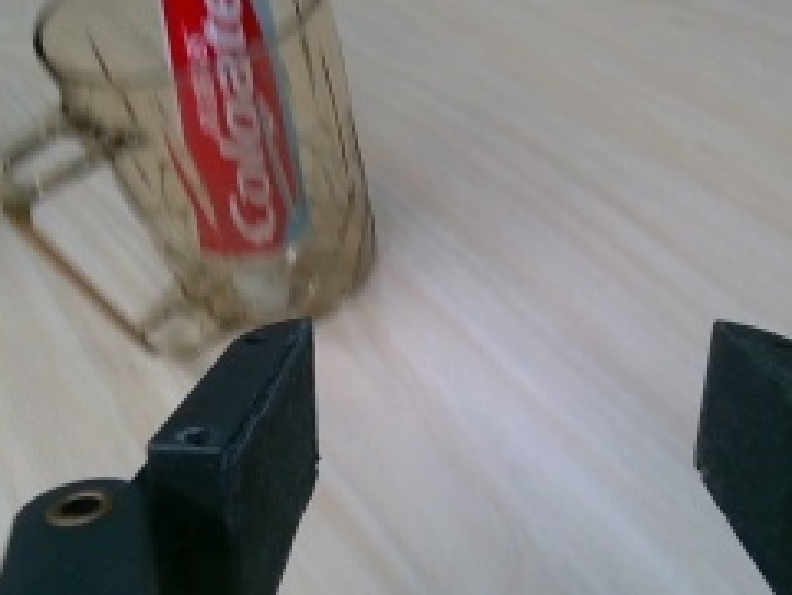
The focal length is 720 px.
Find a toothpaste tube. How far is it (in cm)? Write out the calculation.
Position in the image: (221, 34)
Opposite edges: (178, 92), (282, 76)
Apparent size = √((282 - 178)² + (92 - 76)²) = 105 px
Physical size ≈ 2.6 cm
Distance = focal length × physical size / apparent size = 720 × 2.6 / 105 = 17.8 cm
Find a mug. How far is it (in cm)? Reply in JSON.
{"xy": [234, 290], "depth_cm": 23.1}
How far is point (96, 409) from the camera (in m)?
0.233
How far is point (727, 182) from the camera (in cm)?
27.1
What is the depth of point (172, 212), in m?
0.199
